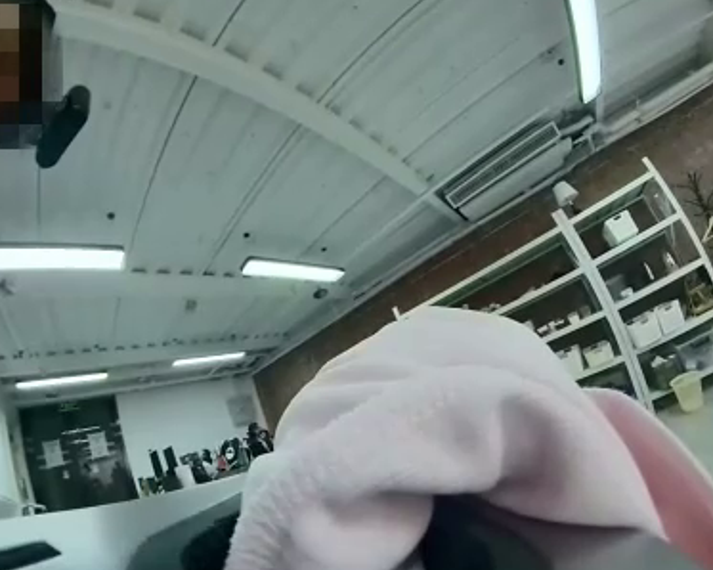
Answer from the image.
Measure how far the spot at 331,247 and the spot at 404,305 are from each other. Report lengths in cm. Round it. About 155 cm apart.
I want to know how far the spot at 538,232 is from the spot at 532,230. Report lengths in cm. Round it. About 8 cm.
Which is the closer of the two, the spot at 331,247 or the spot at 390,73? Closer: the spot at 390,73
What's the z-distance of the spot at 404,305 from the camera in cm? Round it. I'd say 460 cm.
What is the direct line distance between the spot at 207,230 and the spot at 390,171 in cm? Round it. Straight line: 181 cm.
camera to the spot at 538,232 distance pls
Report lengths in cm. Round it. 338 cm or so.
